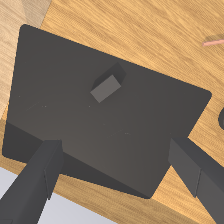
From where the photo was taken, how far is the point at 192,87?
37.6 cm

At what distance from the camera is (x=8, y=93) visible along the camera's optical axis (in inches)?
44.61

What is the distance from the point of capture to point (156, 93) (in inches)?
14.90

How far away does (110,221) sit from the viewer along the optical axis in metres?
0.689

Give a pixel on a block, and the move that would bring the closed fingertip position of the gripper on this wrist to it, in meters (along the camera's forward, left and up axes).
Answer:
[105, 88], offset (0.237, 0.018, 0.082)

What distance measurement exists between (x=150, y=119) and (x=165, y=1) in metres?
0.255

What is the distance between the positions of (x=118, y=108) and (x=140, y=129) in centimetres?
8.2

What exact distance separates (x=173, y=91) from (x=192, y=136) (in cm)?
13.6

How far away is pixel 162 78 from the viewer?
0.367 metres

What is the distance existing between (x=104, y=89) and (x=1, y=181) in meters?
0.534

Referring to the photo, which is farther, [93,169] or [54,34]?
[93,169]

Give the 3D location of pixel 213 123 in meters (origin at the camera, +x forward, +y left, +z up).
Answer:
(0.409, -0.254, -0.029)

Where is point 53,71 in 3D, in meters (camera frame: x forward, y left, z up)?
(0.352, 0.136, 0.094)

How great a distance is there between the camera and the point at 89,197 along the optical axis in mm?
479

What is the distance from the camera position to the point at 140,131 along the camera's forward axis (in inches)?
16.14

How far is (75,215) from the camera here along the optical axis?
1.999ft

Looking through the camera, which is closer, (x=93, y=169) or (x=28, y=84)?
(x=28, y=84)

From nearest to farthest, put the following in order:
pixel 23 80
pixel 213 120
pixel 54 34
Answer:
pixel 54 34 → pixel 23 80 → pixel 213 120
